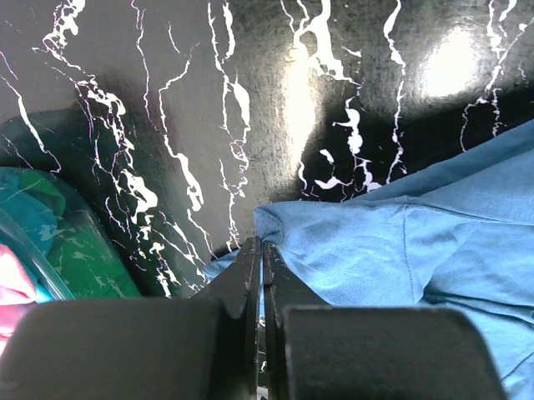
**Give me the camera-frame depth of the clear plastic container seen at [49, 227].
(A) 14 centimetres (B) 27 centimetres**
B

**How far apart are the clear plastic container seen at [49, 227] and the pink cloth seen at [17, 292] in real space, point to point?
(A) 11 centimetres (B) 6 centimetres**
B

